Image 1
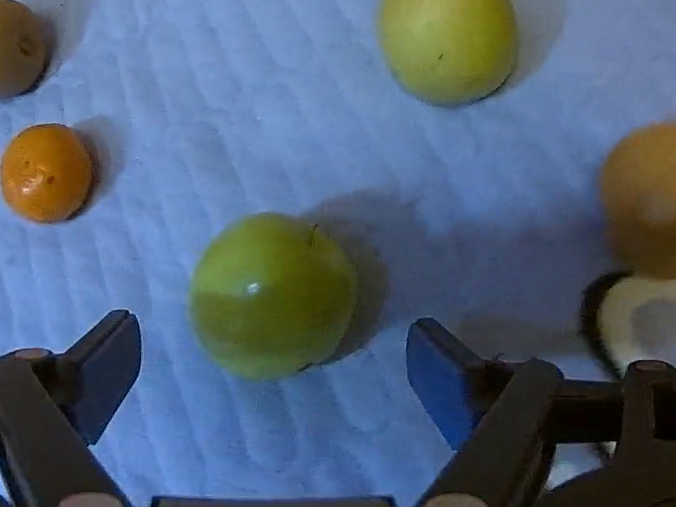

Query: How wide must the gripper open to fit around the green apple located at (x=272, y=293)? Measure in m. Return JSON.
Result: {"result_m": 0.046}
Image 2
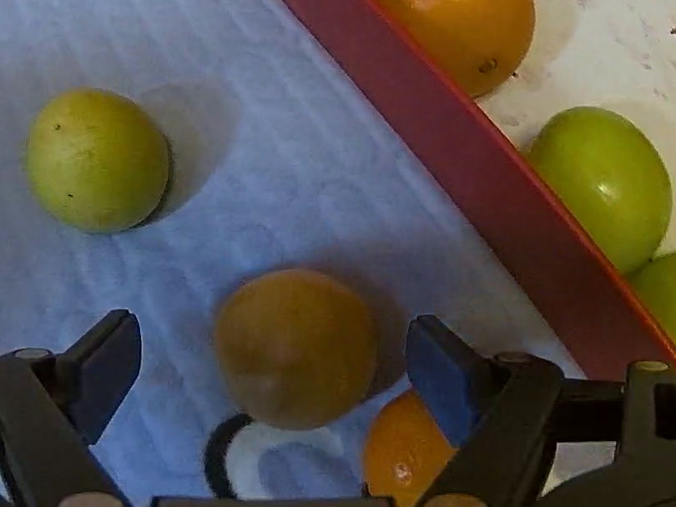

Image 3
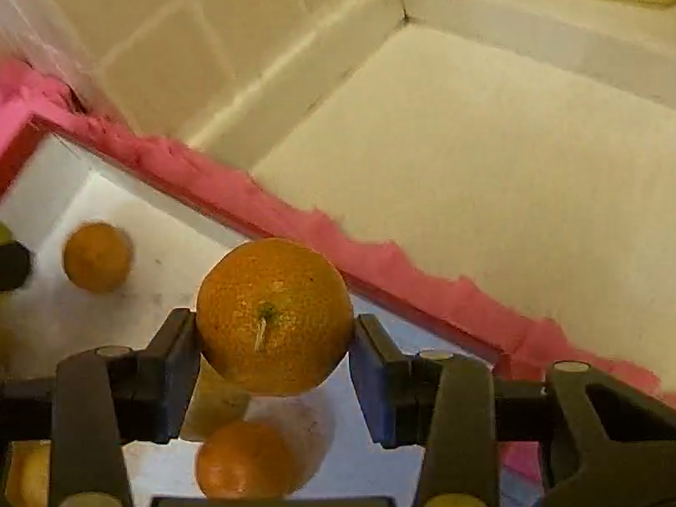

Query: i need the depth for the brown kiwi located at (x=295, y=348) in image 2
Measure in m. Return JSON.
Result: {"result_m": 0.149}
